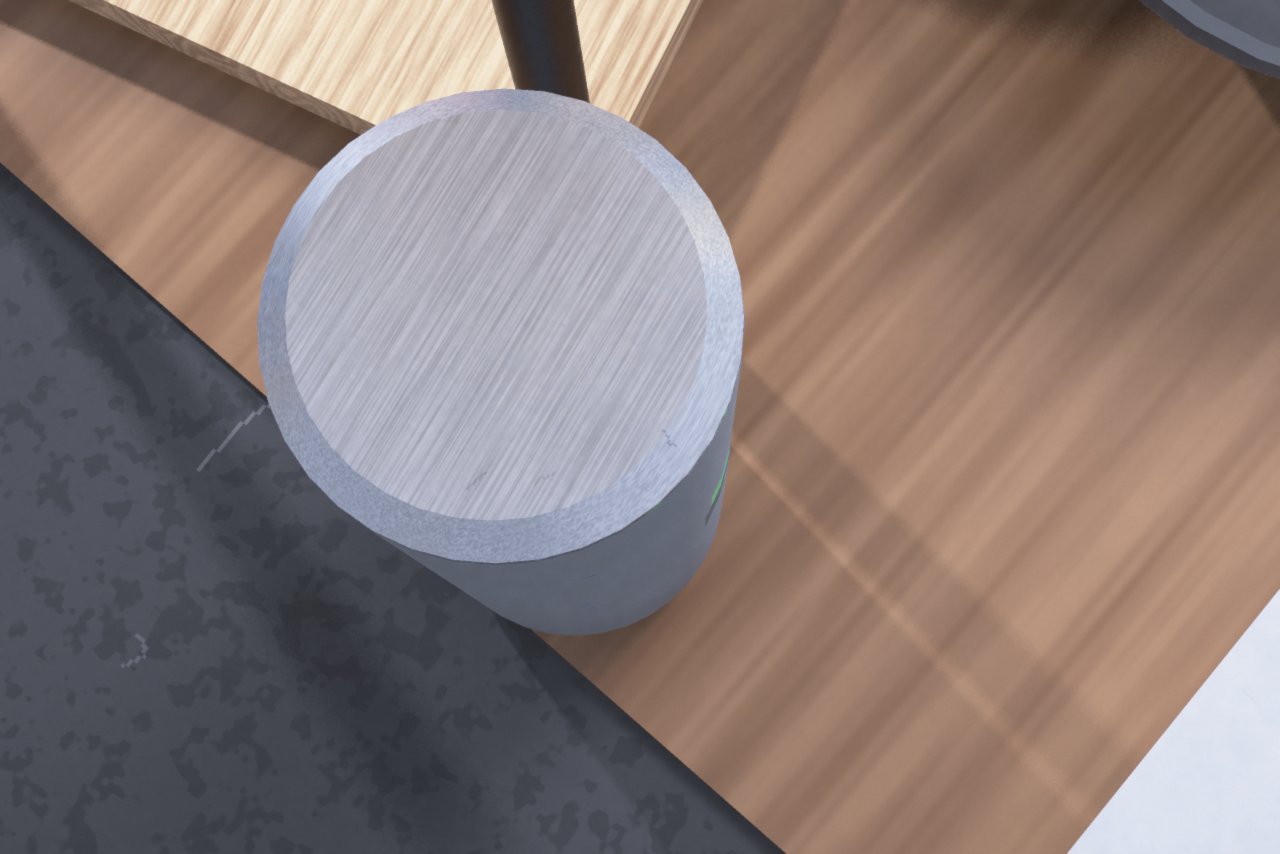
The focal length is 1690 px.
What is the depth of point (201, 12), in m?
0.318
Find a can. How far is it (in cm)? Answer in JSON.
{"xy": [513, 353], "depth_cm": 17.9}
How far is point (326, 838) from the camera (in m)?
0.303
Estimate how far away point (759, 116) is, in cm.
32.4
